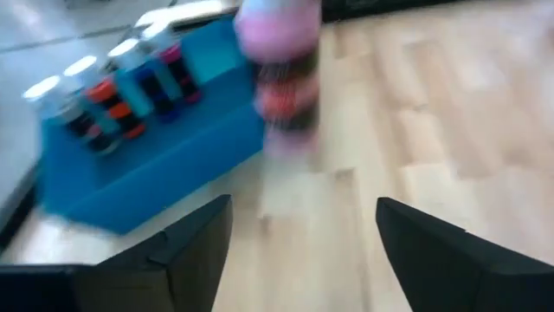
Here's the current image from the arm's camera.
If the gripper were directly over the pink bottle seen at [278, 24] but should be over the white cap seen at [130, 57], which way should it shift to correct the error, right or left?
left
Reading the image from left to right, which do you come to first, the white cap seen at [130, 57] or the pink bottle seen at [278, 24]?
the white cap
